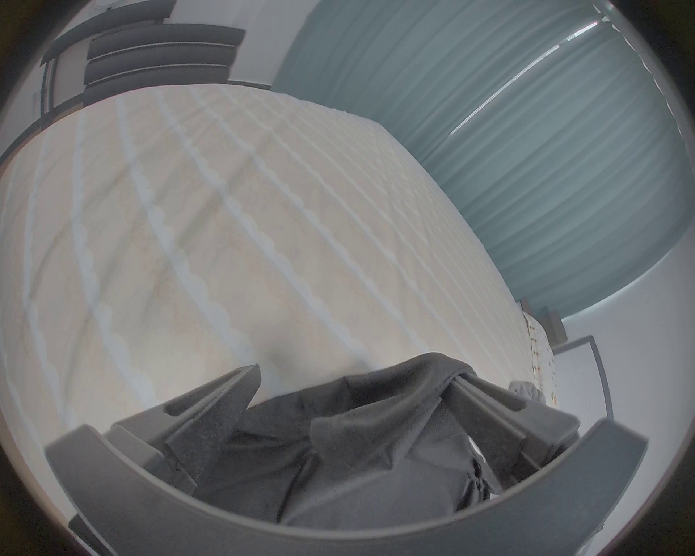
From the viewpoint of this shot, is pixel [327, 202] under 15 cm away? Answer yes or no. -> No
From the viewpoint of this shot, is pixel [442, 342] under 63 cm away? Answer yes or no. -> Yes
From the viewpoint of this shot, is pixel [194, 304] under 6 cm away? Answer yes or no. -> No
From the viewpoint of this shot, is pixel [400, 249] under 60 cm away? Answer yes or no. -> Yes
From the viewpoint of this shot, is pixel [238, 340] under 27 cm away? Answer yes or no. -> Yes
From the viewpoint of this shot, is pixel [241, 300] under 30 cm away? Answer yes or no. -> Yes
